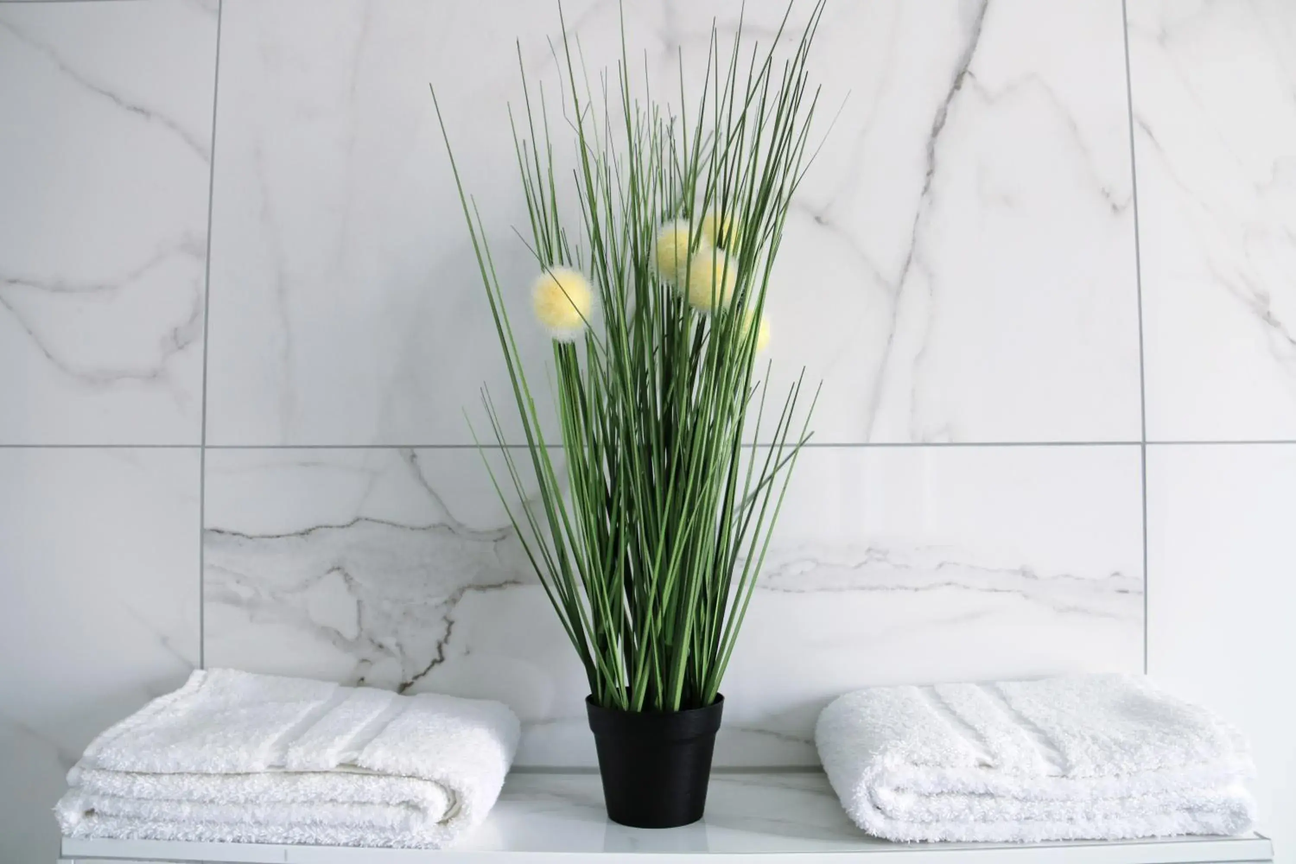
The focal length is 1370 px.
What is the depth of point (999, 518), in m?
1.229
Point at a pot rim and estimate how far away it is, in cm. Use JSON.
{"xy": [656, 720], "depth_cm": 105.5}
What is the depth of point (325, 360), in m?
1.247
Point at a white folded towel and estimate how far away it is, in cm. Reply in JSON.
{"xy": [292, 767], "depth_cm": 105.0}
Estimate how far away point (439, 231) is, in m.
1.247
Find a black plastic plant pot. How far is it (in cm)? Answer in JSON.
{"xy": [655, 762], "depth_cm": 106.7}
